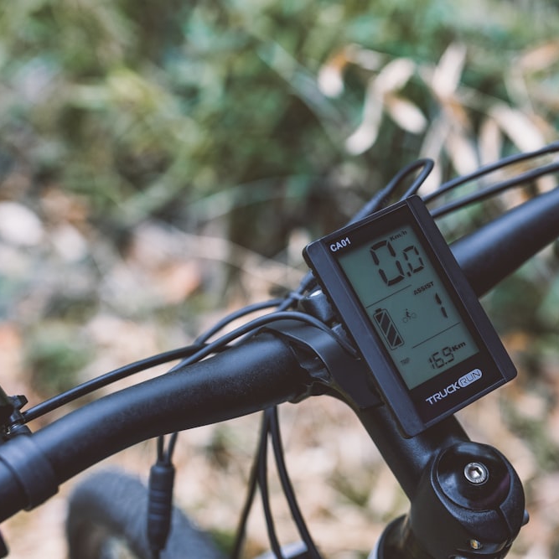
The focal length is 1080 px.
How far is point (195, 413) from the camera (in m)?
0.413
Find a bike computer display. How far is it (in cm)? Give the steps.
Location: (410, 313)
Endpoints: (358, 223), (463, 406)
Span in the image = sqrt((463 - 358)^2 + (406 - 223)^2) = 211 px
Real span ≈ 8.3 cm
Depth = focal length * real span / span in the image = 1080 * 8.3 / 211 = 42.5 cm
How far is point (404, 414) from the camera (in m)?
0.412
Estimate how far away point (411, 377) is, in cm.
41.9
